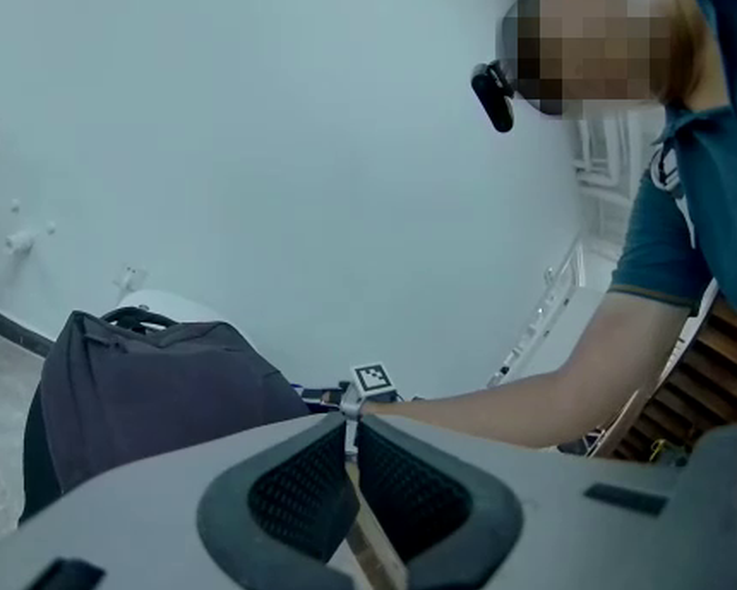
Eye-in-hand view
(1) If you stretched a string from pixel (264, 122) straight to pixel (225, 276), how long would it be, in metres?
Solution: roughly 0.490 m
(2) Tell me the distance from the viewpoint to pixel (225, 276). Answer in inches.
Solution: 29.9 in.
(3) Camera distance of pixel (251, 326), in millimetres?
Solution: 883 mm from the camera.
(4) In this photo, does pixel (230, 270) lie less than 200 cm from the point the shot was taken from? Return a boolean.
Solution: True
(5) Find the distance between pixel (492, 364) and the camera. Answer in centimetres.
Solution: It's about 216.4 cm away.
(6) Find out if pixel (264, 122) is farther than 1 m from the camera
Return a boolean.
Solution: False
